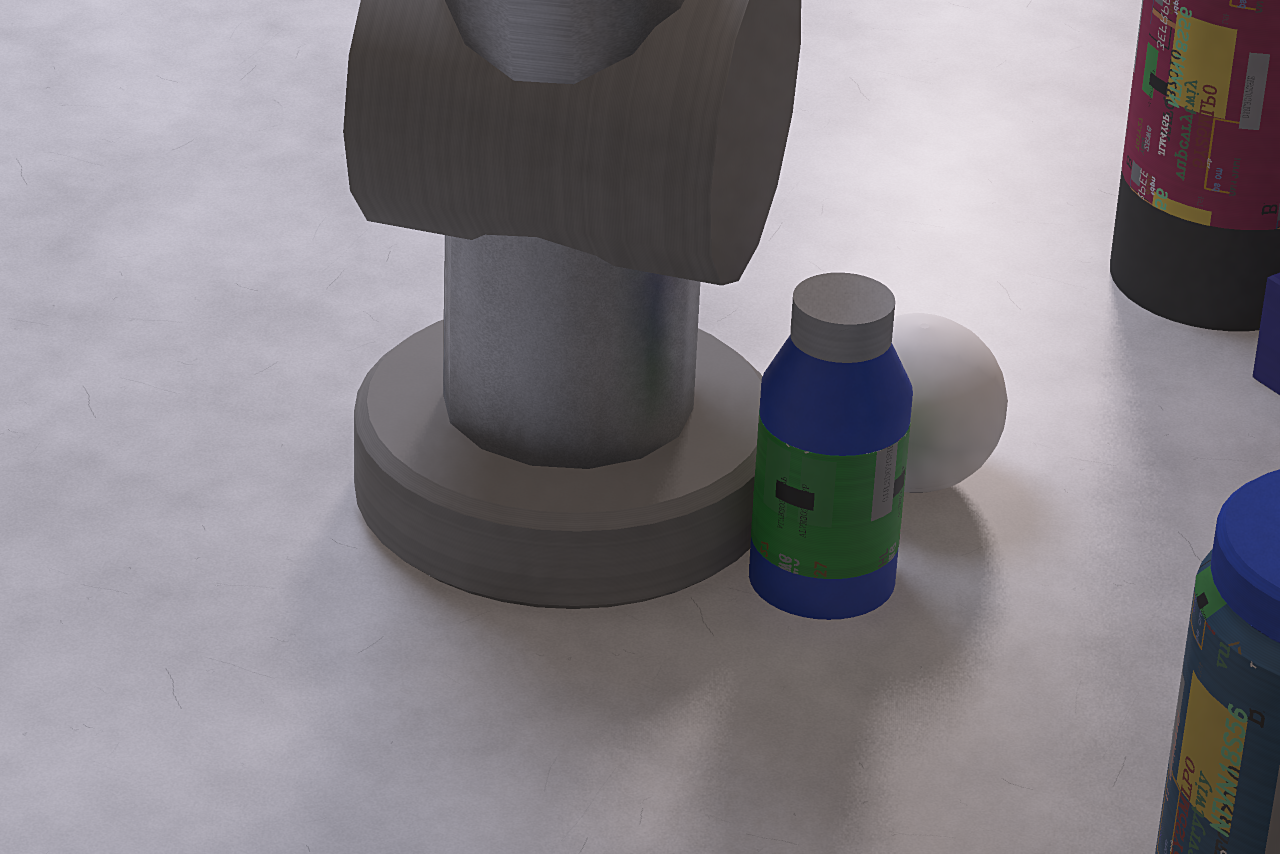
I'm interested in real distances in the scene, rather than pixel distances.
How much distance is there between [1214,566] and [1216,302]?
1.196ft

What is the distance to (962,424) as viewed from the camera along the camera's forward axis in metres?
1.113

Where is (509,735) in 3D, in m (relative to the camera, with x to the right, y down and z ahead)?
(-0.037, 0.088, 1.031)

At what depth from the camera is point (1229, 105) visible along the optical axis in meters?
1.194

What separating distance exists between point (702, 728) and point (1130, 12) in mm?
516

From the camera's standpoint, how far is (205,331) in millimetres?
1213

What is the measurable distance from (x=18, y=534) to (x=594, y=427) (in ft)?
0.600

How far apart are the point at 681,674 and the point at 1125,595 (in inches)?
5.70

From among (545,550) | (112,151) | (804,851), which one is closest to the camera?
(804,851)

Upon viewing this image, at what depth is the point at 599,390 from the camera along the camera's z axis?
1.073 metres

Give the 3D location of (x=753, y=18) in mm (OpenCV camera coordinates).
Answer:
(32, -116, 1018)

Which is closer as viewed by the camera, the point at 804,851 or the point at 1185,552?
the point at 804,851

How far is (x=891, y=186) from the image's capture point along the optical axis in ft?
4.325

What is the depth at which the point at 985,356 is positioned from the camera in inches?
44.27

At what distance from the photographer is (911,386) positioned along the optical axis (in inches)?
42.04

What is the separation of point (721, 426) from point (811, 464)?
0.060 metres

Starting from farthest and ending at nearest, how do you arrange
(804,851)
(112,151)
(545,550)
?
1. (112,151)
2. (545,550)
3. (804,851)

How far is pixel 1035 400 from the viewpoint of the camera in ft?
3.925

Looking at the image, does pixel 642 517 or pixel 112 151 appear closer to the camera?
pixel 642 517

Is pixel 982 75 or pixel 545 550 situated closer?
pixel 545 550

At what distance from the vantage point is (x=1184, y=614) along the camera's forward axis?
1.095m

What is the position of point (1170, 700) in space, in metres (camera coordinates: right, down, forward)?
(0.156, 0.080, 1.058)

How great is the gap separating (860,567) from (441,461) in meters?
0.130
